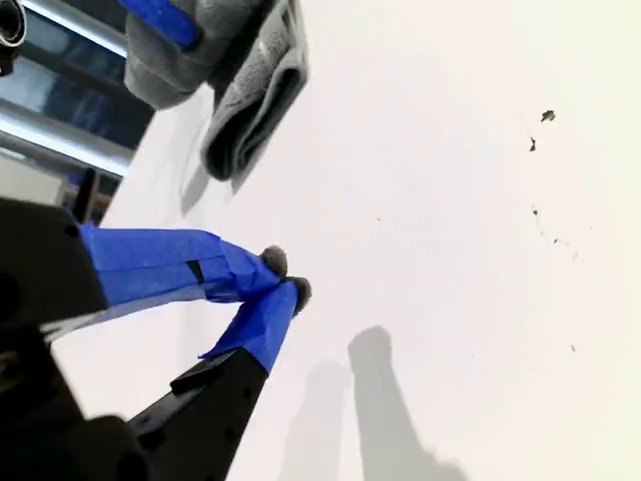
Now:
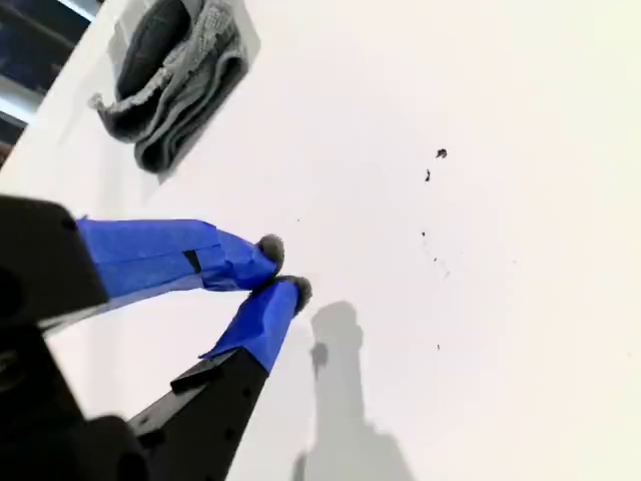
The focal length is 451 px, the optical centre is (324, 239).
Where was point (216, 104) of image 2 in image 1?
[280, 114]
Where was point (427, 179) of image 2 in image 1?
[532, 149]
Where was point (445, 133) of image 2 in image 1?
[549, 92]
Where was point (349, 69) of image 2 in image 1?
[421, 48]
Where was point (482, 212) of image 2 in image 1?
[613, 175]
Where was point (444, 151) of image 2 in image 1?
[551, 113]
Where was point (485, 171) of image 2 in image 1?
[610, 126]
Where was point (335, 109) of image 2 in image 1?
[408, 93]
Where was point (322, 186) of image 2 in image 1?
[400, 177]
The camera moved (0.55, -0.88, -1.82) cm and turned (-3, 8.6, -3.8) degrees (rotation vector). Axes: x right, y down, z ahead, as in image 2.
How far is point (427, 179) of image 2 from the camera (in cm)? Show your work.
Match in image 1: (532, 149)
Lens distortion: small
With the camera's turn undone = (532, 149) rotated by (3, -8.6, 3.8) degrees = (462, 141)
Parallax in y = 141 - 179 = -38 px
Pixels from centre = 141 - 239 = -98 px
Depth = (focal length × move down - pixels from centre × move ahead) / parallax = (451 × (-0.88) - (-98) × (-1.82)) / (-38) = (-396.88 - 178.36) / (-38) = -575.24 / (-38) = 15.1 cm
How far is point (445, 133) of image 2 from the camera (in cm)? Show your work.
Match in image 1: (549, 92)
Lens distortion: small
With the camera's turn undone = (549, 92) rotated by (3, -8.6, 3.8) degrees = (482, 88)
Parallax in y = 88 - 133 = -45 px
Pixels from centre = 88 - 239 = -151 px
Depth = (focal length × move down - pixels from centre × move ahead) / parallax = (451 × (-0.88) - (-151) × (-1.82)) / (-45) = (-396.88 - 274.82) / (-45) = -671.7 / (-45) = 14.9 cm
